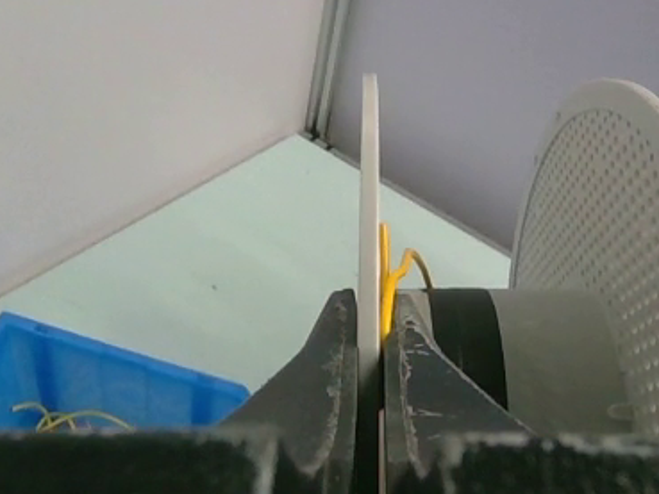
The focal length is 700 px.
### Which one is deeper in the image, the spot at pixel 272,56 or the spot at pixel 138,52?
the spot at pixel 272,56

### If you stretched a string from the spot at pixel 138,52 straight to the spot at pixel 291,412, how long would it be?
approximately 27.1 inches

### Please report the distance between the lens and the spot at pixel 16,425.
approximately 24.0 inches

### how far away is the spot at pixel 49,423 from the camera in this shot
approximately 24.2 inches

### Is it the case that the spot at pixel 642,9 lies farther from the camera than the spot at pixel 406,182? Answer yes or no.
no

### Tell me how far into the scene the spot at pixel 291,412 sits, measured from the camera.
approximately 3.4 inches

